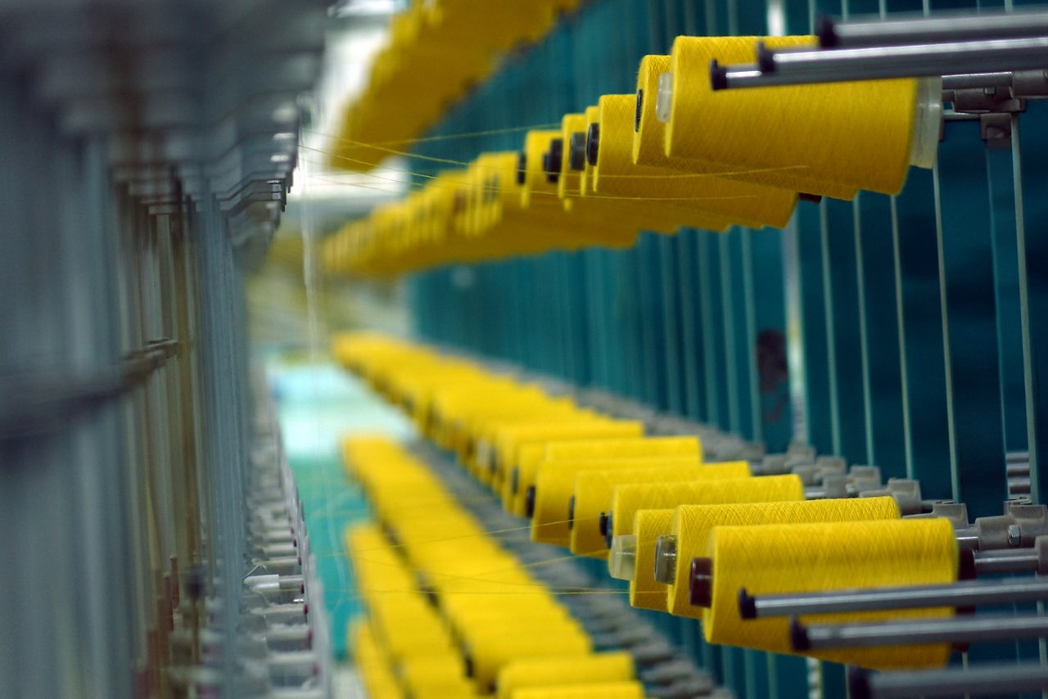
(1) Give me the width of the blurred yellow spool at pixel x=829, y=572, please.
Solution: 0.3 feet
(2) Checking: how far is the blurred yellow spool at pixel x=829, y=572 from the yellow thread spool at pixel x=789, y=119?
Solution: 0.9 feet
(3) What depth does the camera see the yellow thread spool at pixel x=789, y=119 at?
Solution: 4.5 feet
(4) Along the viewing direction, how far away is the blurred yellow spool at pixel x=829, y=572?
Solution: 4.6 feet
